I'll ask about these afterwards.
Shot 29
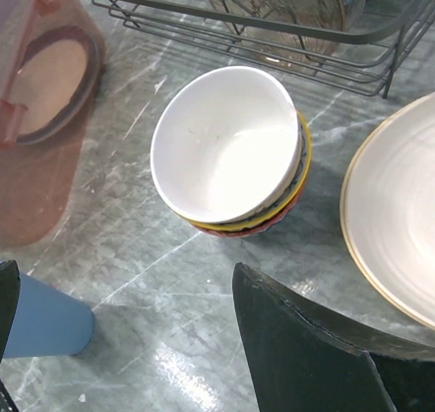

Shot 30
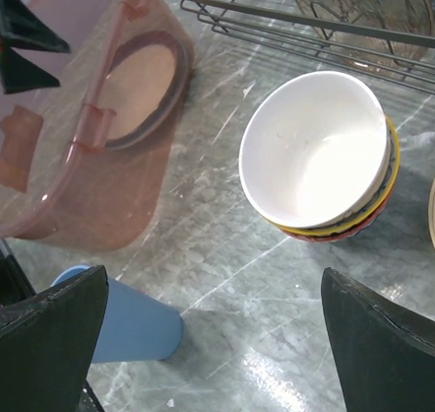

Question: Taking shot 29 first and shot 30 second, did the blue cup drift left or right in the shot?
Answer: right

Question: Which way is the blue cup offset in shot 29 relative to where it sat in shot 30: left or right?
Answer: left

